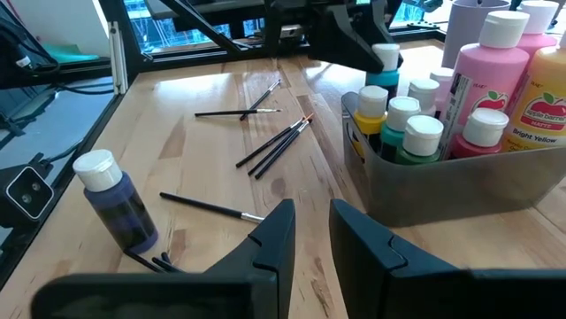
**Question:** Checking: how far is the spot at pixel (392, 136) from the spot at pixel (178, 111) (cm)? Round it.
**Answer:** ~37 centimeters

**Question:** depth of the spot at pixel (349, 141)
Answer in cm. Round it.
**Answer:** ~31 centimeters

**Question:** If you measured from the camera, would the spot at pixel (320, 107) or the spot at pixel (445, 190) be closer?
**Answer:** the spot at pixel (445, 190)

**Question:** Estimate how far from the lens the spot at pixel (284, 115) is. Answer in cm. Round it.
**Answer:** ~45 centimeters

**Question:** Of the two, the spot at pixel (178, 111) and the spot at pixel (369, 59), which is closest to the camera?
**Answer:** the spot at pixel (369, 59)

